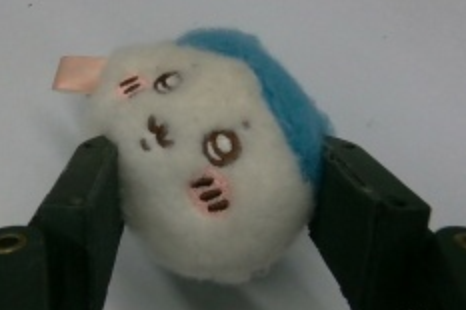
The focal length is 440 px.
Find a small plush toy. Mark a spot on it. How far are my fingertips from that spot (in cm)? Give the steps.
Where the fingertips would meet: at (213, 166), depth ≈ 11.2 cm
Small plush toy: at (217, 127), depth ≈ 7.4 cm
Ahead = object depth − fingertip depth = 7.4 − 11.2 = -3.8 cm
Right of the fingertips ≈ -0.2 cm
Down from the fingertips ≈ -0.9 cm
Distance = √(ahead² + right² + down²) = √((-3.8)² + (-0.2)² + (-0.9)²) = 3.9 cm
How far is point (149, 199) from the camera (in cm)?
7.6
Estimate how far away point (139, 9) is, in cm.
17.0
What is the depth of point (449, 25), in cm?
15.2
